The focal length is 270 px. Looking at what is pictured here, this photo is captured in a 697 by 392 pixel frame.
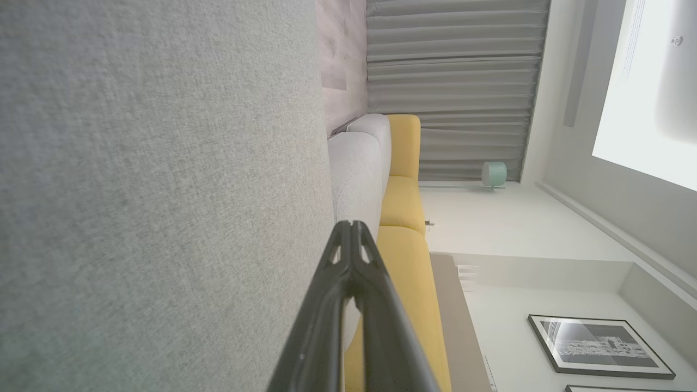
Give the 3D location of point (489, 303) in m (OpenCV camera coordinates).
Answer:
(0.974, 0.658, 1.825)

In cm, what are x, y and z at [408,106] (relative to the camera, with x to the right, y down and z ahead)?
(76.7, -129.0, 338.1)

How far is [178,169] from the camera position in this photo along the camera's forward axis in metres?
0.129

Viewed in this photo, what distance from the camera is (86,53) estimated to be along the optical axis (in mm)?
89

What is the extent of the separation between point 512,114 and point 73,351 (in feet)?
12.908

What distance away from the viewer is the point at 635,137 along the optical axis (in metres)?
2.015

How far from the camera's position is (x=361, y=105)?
2.940 m

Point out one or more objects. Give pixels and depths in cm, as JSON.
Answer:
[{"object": "yellow sofa", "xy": [403, 202], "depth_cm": 215.2}]

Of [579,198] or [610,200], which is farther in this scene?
[579,198]

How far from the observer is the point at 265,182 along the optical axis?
20.3cm

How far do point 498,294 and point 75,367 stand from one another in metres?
2.239

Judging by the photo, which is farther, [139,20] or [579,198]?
[579,198]

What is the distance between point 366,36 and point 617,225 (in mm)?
3206

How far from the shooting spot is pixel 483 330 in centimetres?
160.1

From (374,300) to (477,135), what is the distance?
3802mm

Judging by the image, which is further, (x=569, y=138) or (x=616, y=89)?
(x=569, y=138)

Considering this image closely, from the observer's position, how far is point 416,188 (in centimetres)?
253.3

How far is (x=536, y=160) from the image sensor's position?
3195mm
